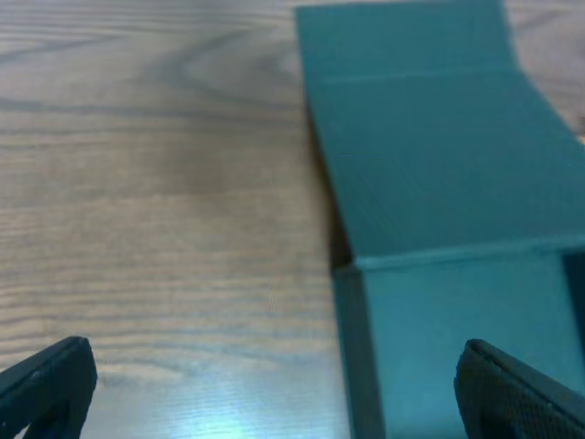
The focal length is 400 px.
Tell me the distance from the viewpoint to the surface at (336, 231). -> About 32.8 centimeters
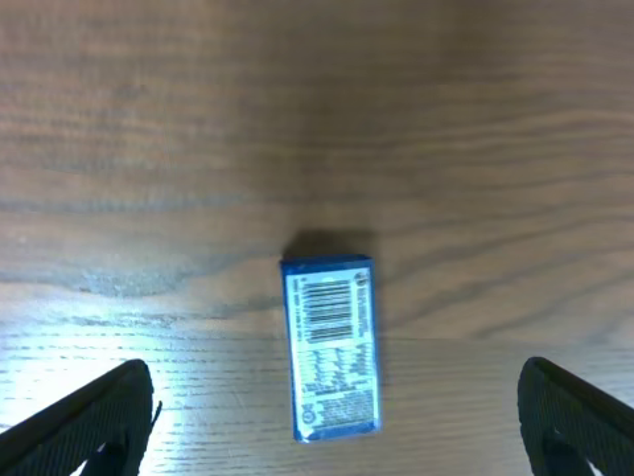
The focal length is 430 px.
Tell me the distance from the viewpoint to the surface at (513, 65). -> About 20.3 centimeters
